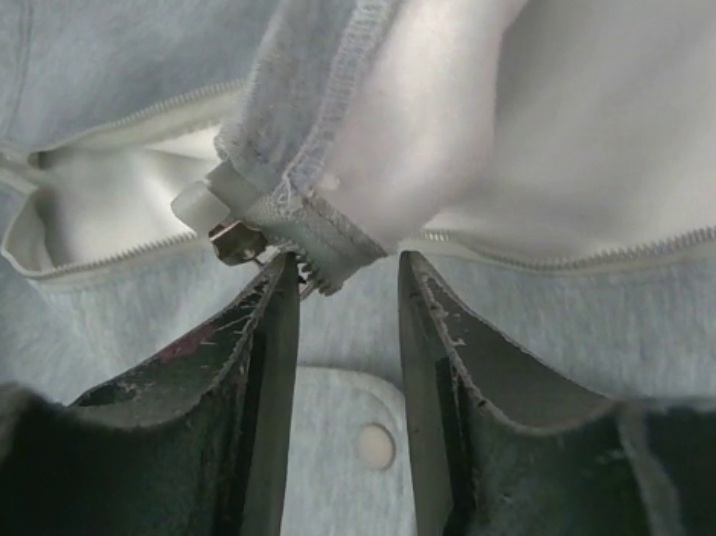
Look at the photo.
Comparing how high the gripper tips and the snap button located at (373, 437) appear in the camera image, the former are higher.
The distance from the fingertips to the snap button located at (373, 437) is 4.1 in.
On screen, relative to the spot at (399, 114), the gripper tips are lower.
